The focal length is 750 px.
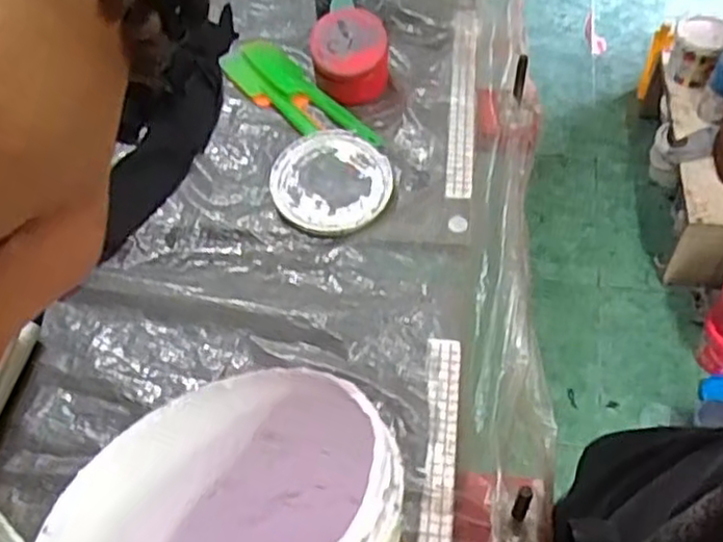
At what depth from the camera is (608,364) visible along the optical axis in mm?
1694

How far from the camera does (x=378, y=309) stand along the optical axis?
28.98 inches

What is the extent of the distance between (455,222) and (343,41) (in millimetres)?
271

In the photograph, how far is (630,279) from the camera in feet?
6.01

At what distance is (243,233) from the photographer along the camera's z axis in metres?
0.82

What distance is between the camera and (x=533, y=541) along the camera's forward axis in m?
0.62

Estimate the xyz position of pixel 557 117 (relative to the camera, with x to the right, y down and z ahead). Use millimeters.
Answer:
(592, -466, 2264)

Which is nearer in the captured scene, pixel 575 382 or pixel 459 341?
pixel 459 341

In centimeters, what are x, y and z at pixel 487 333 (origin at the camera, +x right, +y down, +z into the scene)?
(13.0, 6.4, 77.0)

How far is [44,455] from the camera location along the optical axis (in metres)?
0.67

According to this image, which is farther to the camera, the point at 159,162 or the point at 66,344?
the point at 159,162

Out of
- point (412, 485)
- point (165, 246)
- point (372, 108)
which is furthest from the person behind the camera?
point (372, 108)

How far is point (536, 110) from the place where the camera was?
3.048ft

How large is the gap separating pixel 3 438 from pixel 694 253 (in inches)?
58.61

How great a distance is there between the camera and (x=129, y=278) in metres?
0.78

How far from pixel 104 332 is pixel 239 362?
0.14 metres

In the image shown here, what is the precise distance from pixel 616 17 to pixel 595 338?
145.6 cm

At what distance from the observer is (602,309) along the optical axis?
1789 mm

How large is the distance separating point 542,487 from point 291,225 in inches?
14.72

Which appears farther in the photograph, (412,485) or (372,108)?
(372,108)

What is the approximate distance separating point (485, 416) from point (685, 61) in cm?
148.8

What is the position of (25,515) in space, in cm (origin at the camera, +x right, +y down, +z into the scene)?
(-29.0, 21.1, 64.4)

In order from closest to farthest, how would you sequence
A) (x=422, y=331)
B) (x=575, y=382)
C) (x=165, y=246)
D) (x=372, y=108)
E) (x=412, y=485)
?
(x=412, y=485) → (x=422, y=331) → (x=165, y=246) → (x=372, y=108) → (x=575, y=382)
